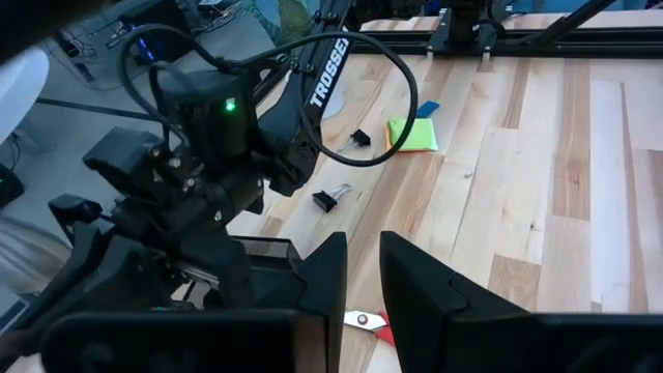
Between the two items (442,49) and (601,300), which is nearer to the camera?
(601,300)

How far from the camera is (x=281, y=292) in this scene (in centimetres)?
6.6

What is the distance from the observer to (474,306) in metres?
0.060

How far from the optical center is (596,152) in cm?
44.4

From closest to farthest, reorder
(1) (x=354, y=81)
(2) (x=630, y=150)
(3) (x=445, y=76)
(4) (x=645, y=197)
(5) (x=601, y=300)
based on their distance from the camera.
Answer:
1. (5) (x=601, y=300)
2. (4) (x=645, y=197)
3. (2) (x=630, y=150)
4. (3) (x=445, y=76)
5. (1) (x=354, y=81)

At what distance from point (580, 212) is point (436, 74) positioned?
1.231ft

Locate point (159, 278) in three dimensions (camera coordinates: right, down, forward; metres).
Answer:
(-0.118, 0.059, 0.225)

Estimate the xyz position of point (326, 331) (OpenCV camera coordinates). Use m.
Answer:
(-0.001, 0.023, 0.054)

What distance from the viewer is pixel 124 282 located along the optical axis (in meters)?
0.203

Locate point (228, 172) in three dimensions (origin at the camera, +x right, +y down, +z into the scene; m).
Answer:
(-0.092, -0.015, 0.292)

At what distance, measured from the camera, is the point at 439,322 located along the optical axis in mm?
60

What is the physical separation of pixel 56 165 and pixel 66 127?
0.580 meters

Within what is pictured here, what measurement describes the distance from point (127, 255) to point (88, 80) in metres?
4.275

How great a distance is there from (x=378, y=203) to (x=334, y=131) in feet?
0.622

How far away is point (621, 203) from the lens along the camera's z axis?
0.386 metres

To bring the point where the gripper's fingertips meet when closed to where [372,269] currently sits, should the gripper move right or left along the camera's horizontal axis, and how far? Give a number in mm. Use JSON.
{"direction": "right", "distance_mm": 35}

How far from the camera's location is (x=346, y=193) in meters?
0.486

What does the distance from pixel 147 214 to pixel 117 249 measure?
2.9 cm

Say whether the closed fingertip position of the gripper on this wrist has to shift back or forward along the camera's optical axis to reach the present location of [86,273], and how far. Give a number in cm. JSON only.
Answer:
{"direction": "forward", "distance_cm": 9.9}

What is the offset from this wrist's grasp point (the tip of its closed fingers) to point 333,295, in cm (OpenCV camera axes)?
(-1.0, 0.2, -4.4)

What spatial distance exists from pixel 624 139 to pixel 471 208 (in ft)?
0.783

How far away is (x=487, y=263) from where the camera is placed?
0.370m

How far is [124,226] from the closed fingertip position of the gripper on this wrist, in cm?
18.9

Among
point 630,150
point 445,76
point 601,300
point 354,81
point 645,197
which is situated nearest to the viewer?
point 601,300

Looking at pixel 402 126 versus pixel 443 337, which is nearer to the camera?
pixel 443 337

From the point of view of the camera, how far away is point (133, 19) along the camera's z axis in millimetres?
2942

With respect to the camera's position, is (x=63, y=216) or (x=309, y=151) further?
(x=309, y=151)
